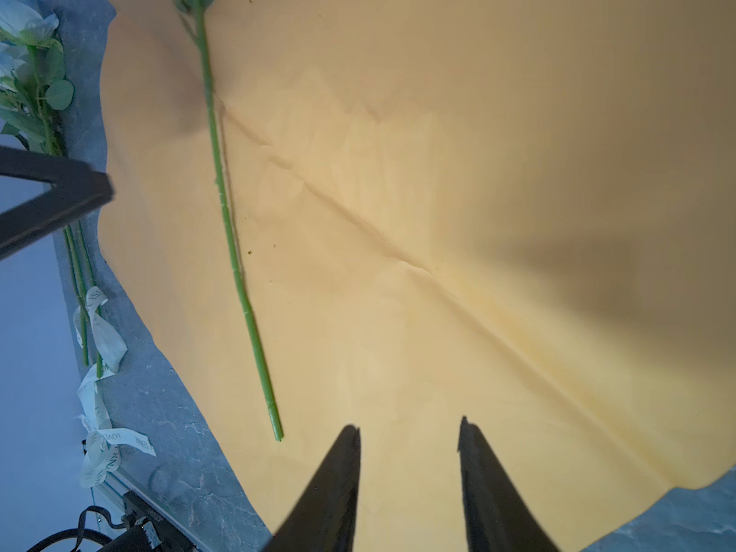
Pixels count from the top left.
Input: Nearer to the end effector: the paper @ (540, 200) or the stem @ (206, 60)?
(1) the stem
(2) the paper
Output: 2
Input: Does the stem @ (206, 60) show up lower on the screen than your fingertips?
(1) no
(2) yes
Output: 1
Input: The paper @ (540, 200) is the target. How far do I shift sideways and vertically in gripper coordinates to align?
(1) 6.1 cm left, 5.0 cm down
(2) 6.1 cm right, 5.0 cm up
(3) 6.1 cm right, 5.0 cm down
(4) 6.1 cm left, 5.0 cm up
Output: 2
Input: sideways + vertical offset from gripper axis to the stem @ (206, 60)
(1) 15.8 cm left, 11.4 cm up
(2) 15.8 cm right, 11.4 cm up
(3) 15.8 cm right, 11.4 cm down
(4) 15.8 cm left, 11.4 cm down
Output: 1
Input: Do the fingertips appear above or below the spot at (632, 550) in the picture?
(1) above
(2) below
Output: 1
